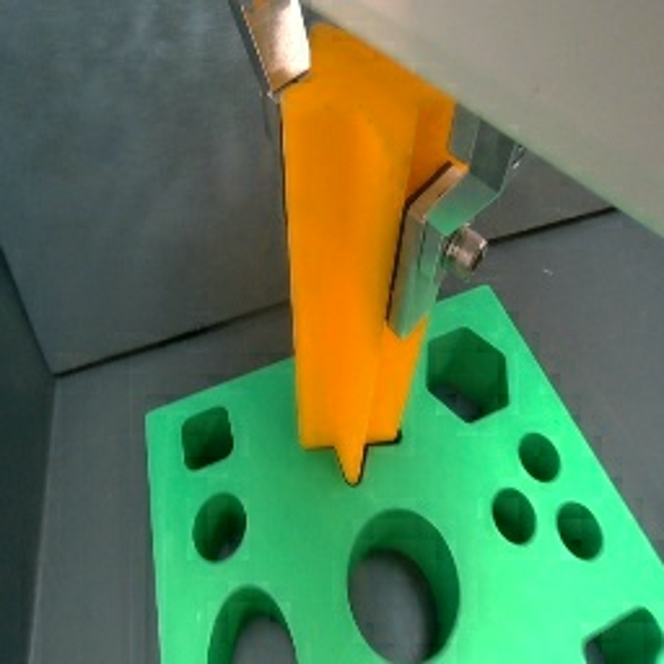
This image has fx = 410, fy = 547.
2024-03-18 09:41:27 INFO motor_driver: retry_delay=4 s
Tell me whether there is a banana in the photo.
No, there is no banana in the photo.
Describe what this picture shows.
Metal gripper fingers hold a tall orange piece over a green board with holes of various shapes, on a dark grey surface.
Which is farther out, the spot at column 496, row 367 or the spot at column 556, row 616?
spot at column 496, row 367
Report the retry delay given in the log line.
The retry delay is 4 s.
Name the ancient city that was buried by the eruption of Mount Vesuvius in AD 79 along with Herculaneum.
The city was Pompeii.
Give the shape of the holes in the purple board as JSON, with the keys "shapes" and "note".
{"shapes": ["round", "hexagonal", "square with rounded corners"], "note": "The board is green, not purple."}
